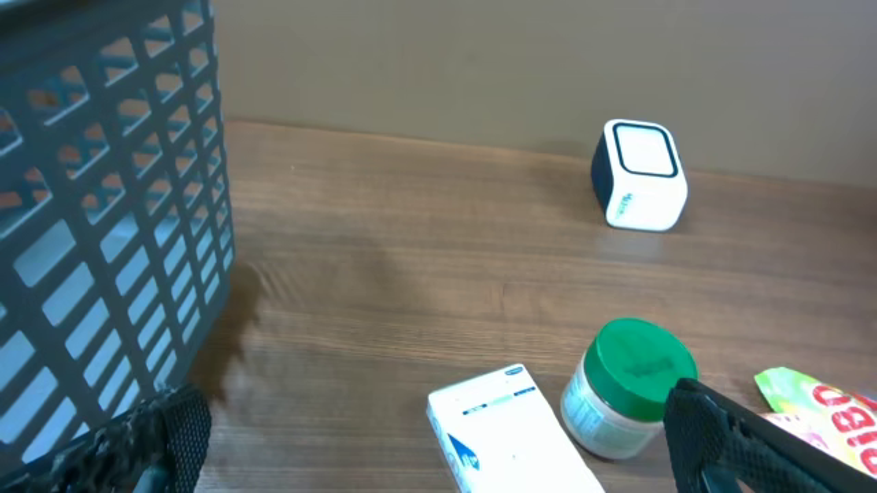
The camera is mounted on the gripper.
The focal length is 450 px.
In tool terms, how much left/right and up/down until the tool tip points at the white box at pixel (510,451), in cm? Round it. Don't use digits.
Right by five centimetres, then down by eighteen centimetres.

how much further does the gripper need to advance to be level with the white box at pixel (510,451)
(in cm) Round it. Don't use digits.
Thirteen centimetres.

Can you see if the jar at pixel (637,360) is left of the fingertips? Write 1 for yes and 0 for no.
0

